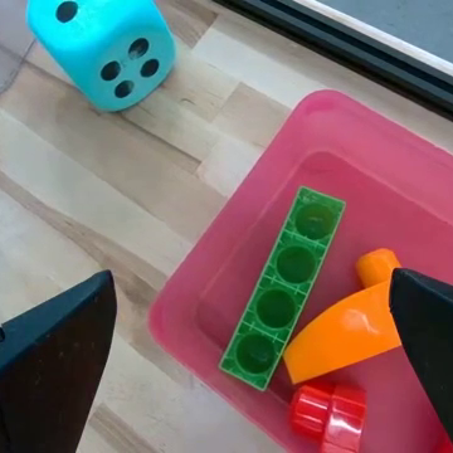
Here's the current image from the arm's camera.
<question>Which direction in the picture, left or right, would the small red block at (327, 409) travel if it were pushed directly away from the gripper?</question>
<answer>Right</answer>
<question>Discarding the one that sits lower in the picture, which of the long green block at (283, 290) or the small red block at (327, 409) is kept?</question>
<answer>The long green block</answer>
